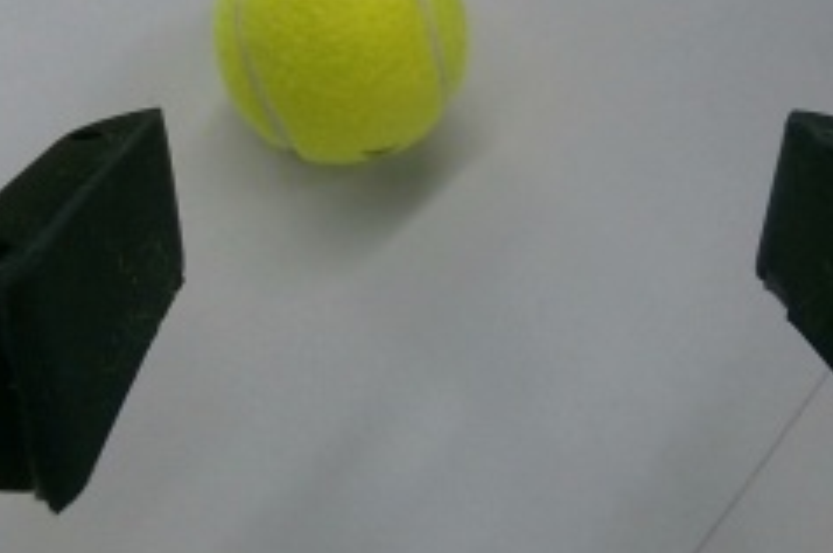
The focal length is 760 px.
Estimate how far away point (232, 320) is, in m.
0.197
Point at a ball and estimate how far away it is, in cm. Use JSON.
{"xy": [341, 33], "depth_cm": 17.4}
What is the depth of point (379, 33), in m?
0.176
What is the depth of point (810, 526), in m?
0.189
